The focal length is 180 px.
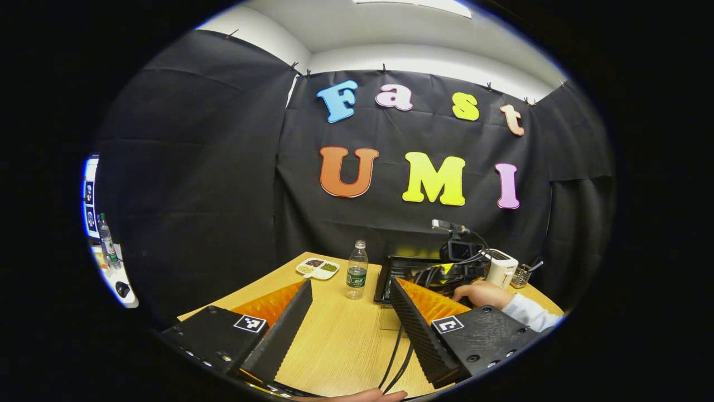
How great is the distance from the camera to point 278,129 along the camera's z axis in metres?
0.830

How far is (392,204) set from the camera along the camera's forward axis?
0.842m

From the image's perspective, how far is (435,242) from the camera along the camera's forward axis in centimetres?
78.4

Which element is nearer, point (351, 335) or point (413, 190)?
point (351, 335)

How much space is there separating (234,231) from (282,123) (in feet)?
2.377

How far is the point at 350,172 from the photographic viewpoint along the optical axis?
0.883 metres

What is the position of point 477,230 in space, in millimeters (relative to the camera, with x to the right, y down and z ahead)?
(611, 152, 732)

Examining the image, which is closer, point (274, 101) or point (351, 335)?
point (351, 335)

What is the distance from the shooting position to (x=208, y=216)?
571mm

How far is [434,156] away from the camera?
0.827 metres

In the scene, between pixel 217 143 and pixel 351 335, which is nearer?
pixel 351 335

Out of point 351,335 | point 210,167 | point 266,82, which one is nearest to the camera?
point 351,335

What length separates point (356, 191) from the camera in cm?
87.3

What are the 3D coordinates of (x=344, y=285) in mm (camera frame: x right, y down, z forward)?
(-36, 318, 560)

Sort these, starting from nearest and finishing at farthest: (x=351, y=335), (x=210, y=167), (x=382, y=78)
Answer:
1. (x=351, y=335)
2. (x=210, y=167)
3. (x=382, y=78)

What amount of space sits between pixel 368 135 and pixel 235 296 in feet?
3.210

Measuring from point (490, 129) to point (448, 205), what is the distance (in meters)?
0.604

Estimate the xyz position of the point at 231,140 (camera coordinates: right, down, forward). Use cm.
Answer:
(-54.8, -31.8, 60.6)

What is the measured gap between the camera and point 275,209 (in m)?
0.906

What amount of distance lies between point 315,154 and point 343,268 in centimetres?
65.9

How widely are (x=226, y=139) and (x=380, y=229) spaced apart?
2.837 ft

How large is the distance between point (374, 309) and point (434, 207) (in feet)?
1.956

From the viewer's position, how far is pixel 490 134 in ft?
2.419
